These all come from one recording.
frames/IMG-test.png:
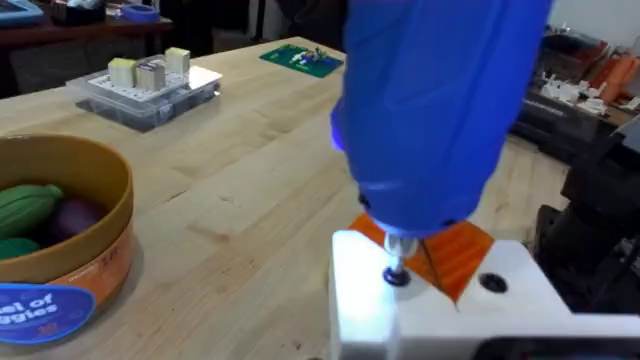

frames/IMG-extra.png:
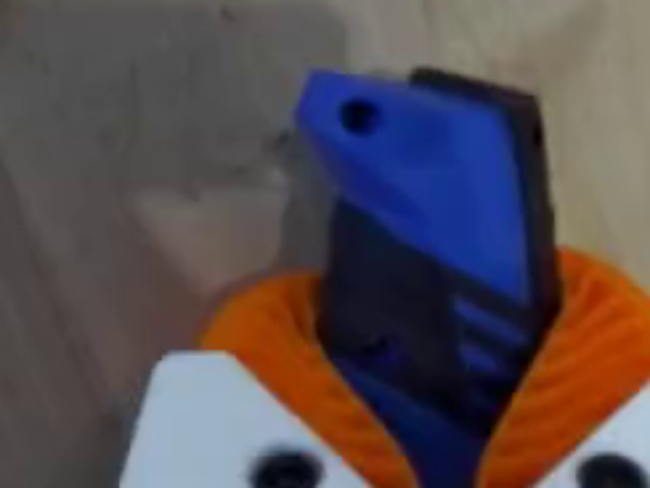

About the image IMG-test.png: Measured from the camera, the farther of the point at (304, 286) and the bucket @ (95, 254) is the point at (304, 286).
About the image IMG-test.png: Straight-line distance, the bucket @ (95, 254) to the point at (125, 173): 7.1 cm.
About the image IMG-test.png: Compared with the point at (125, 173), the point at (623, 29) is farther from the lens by 140.8 cm.
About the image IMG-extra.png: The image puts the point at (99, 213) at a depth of 17.6 cm.
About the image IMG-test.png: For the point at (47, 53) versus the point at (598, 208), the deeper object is the point at (47, 53).
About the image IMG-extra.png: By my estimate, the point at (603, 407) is 14.6 cm from the camera.
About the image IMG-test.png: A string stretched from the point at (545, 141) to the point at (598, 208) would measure 39.5 cm.
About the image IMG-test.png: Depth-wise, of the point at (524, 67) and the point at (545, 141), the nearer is the point at (524, 67).
